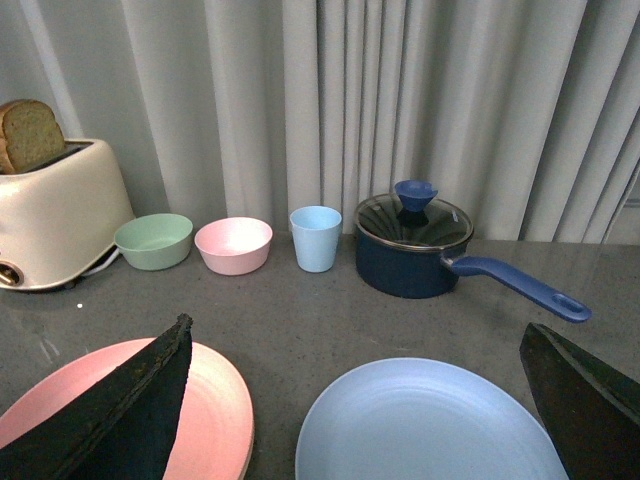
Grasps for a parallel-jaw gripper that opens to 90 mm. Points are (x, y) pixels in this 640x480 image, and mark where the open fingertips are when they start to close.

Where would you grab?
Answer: [[285, 244], [346, 244]]

